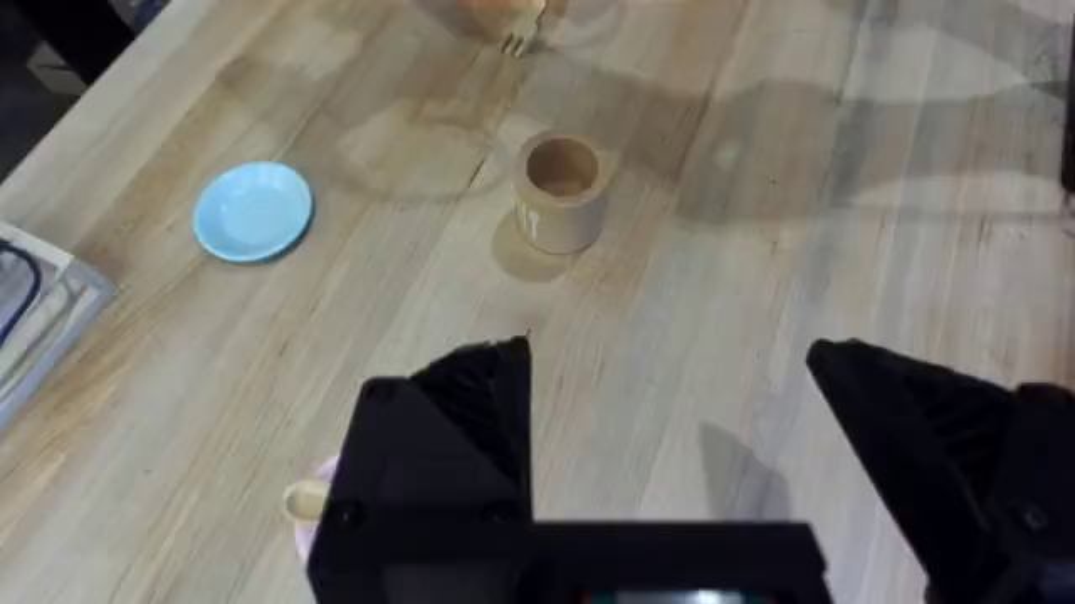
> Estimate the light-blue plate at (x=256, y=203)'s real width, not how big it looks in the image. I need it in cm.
I'd say 7.9 centimeters.
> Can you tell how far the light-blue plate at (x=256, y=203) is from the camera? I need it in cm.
Somewhere near 42.4 centimeters.
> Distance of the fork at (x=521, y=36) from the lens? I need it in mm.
483 millimeters.
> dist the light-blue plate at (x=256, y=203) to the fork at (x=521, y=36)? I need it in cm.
I'd say 23.9 centimeters.
